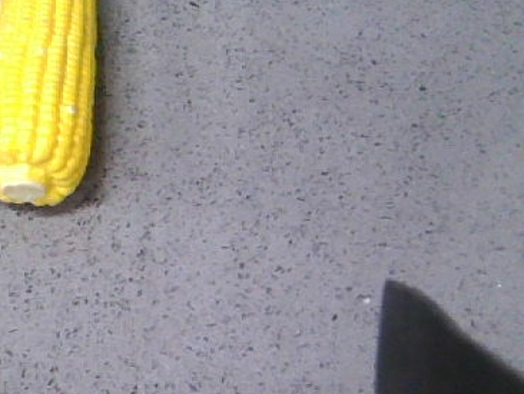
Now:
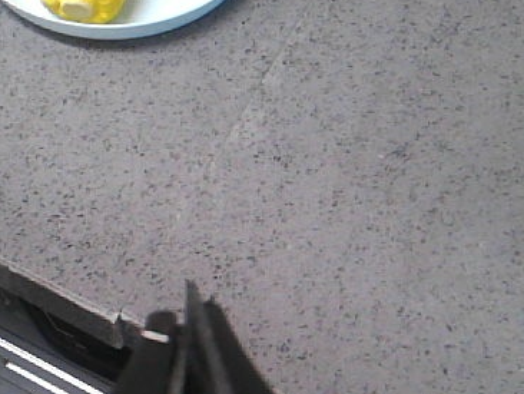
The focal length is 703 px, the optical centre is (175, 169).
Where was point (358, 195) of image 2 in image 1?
[54, 267]
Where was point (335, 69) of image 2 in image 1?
out of view
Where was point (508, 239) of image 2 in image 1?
[229, 253]
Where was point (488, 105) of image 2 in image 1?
[170, 110]
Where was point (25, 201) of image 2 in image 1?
out of view
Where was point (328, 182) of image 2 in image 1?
[15, 265]
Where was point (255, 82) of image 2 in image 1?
out of view
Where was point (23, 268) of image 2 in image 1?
out of view
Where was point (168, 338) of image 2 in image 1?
on the gripper
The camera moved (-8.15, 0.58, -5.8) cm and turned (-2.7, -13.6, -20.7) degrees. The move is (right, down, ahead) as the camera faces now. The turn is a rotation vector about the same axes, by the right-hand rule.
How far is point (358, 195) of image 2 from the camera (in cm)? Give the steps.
In image 1: (54, 267)
Lens distortion: small
Without the rotation = (54, 267) rotated by (2.7, 13.6, 20.7) degrees = (198, 214)
Disparity in x = 198 − 358 = -160 px
Pixels from centre = 198 − 175 = 23 px
Depth = (focal length × move right − pixels from centre × move ahead) ÷ disparity = (703 × (-8.15) − 23 × (-5.8)) ÷ (-160) = (-5729.45 − (-133.4)) ÷ (-160) = -5596.05 ÷ (-160) = 35.0 cm
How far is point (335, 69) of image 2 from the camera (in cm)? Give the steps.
In image 1: out of view, so can't triangulate
Depth by eye ≈ 40.0 cm
